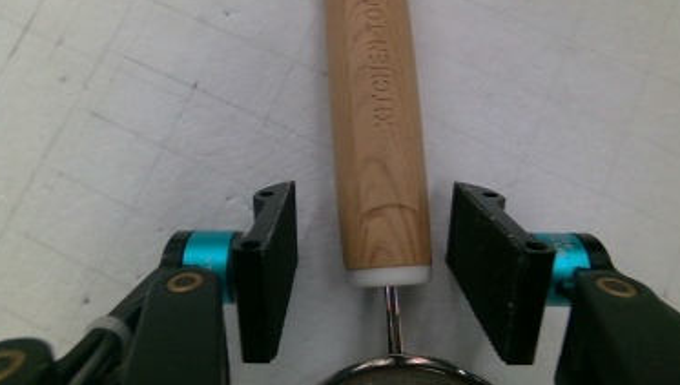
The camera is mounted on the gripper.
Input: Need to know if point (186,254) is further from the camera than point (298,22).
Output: No
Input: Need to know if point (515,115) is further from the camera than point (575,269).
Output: Yes
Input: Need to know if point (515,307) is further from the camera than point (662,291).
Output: No
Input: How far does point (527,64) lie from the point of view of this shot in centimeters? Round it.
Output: Approximately 11 cm
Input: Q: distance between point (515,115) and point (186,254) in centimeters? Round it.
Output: Approximately 9 cm
